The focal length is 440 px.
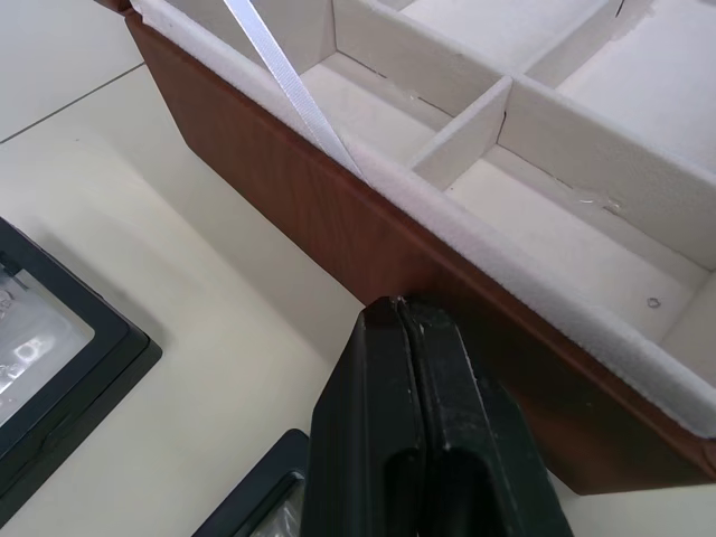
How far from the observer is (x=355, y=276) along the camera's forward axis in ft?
0.40

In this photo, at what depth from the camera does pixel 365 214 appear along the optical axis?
9.0 cm

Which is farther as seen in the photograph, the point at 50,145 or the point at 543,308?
the point at 50,145

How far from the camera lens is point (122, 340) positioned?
0.384 feet

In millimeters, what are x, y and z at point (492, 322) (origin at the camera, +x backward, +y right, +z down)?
(-80, 24, 10)

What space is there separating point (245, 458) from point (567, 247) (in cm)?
11.2

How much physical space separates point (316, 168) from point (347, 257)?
0.03 meters

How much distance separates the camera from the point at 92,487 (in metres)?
0.11

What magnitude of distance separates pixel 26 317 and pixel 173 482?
0.225ft

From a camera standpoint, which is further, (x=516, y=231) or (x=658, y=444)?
(x=516, y=231)

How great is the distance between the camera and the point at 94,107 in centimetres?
18.2

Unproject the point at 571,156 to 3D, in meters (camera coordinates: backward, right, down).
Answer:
(-0.138, 0.067, -0.034)

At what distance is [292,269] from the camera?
139mm

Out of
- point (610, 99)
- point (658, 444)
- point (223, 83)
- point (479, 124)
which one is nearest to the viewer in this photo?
point (658, 444)

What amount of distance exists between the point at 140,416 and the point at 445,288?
0.297 feet

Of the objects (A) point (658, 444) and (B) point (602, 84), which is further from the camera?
(B) point (602, 84)

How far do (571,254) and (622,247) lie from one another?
16mm

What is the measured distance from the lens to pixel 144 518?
106mm

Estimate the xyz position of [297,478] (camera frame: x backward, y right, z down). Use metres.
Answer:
(-0.107, -0.015, 0.052)

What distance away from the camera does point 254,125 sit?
0.10 m

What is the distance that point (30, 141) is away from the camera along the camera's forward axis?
174 millimetres

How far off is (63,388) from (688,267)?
0.579ft

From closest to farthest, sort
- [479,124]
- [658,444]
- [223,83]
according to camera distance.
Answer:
[658,444] → [223,83] → [479,124]
